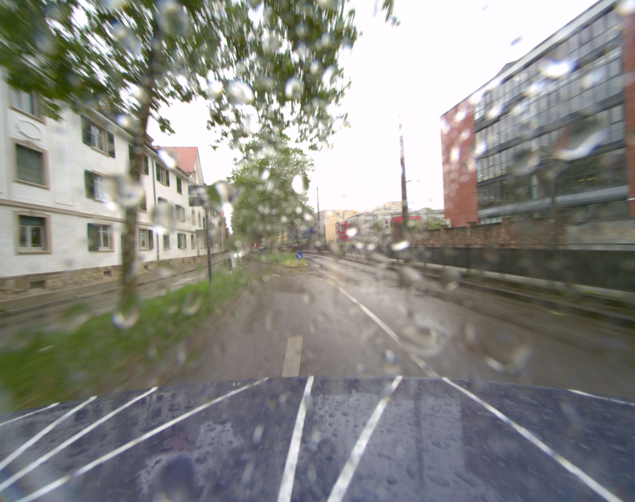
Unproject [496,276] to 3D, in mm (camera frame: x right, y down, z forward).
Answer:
(5241, 730, 7782)

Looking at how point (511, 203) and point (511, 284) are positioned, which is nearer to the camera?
point (511, 284)

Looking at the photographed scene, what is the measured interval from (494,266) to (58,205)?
18.4 meters

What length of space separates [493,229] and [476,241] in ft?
6.41

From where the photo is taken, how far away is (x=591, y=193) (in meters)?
20.1

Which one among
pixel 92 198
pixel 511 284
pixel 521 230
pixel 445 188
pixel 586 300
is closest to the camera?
pixel 586 300

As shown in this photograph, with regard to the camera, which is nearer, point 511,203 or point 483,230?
point 483,230

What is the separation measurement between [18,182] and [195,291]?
9.16 metres

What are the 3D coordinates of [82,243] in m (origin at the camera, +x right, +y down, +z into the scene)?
(-12.64, -0.39, 13.69)

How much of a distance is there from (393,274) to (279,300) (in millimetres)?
6947

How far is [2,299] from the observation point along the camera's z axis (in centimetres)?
972

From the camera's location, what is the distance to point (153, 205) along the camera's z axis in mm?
21327

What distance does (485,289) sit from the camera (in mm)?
7848

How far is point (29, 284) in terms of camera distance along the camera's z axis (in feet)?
35.2

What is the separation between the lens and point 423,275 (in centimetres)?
1124

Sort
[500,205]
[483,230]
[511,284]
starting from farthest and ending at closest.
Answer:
[500,205] > [483,230] > [511,284]

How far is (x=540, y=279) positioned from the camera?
20.9 ft

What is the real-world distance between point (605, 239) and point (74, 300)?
23.6 meters

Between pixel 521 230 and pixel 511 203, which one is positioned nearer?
pixel 521 230

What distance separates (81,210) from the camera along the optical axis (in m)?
13.7

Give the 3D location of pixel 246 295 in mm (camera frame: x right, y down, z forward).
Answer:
(-2711, 1701, 9900)

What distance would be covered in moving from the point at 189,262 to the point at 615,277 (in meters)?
31.3

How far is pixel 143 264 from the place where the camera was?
62.8ft
